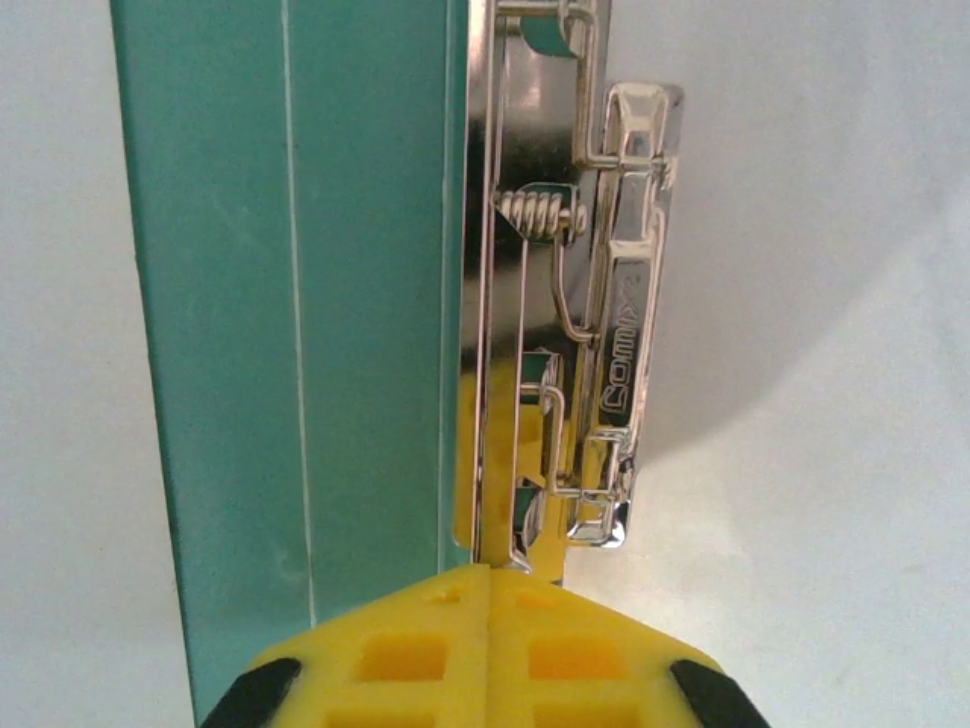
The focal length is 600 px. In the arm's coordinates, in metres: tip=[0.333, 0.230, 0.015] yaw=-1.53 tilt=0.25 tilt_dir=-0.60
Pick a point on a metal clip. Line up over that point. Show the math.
Metal clip: at (607, 304)
Spot straight below the gripper: (485, 587)
Offset right in the image ≈ 0.015 m
Offset up in the image ≈ 0.046 m
Image right, in the arm's axes = (cos(yaw), sin(yaw)) = (cos(-1.53), sin(-1.53)) = (0.041, -0.999)
Image up, in the arm's axes = (-sin(yaw), cos(yaw)) = (0.999, 0.041)
Move = offset right · image right + offset up · image up = 0.015 · (0.041, -0.999) + 0.046 · (0.999, 0.041) = (0.047, -0.013) m
New position = tip + move = (0.333, 0.230) + (0.047, -0.013) = (0.380, 0.217) m
Length of the move = √(0.047² + (-0.013)²) = 0.049 m
Lined up already (within 0.02 m)? 0.049 ≥ 0.02, so no
